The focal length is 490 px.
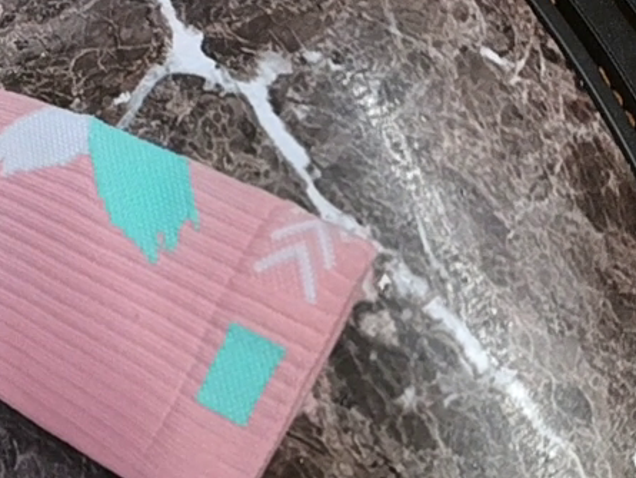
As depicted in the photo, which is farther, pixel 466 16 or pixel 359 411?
pixel 466 16

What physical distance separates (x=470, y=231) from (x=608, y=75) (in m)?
0.081

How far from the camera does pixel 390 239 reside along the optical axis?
12.8 cm

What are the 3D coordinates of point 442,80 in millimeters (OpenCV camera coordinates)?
(37, -47, 139)

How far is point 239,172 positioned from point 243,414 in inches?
2.49

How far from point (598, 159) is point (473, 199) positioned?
0.154 feet

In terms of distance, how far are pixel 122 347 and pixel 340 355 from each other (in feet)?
0.180

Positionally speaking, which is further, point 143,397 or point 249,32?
point 249,32

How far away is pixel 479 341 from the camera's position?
123 millimetres

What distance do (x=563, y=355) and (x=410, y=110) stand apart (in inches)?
3.21

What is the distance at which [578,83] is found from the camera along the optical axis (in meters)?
0.141

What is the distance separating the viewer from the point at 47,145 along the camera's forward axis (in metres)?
0.120

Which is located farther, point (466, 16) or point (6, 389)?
point (466, 16)

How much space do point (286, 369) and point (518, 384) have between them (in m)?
0.063

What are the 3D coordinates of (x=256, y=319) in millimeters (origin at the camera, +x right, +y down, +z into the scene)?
(-14, 19, 111)

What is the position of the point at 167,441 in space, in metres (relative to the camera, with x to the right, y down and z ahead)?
(-0.036, 0.047, 0.105)

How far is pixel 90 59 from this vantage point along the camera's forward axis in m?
0.139

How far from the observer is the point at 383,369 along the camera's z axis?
121 millimetres

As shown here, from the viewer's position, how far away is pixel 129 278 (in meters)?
0.115

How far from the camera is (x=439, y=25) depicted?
0.469ft

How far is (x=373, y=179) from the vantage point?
0.132 metres
